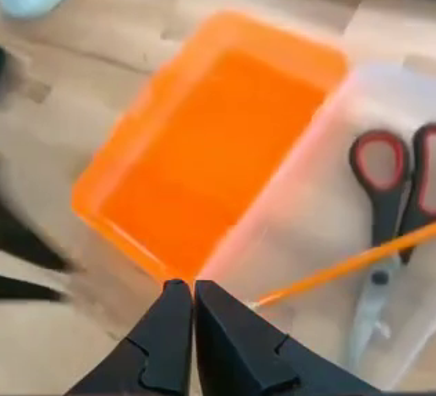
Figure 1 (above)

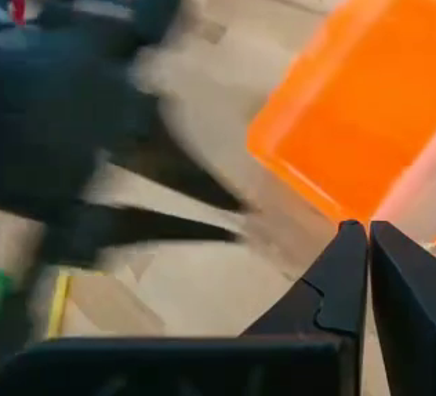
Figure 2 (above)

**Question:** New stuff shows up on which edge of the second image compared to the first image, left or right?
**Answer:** Left

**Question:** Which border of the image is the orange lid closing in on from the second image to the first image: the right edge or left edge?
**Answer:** Left edge

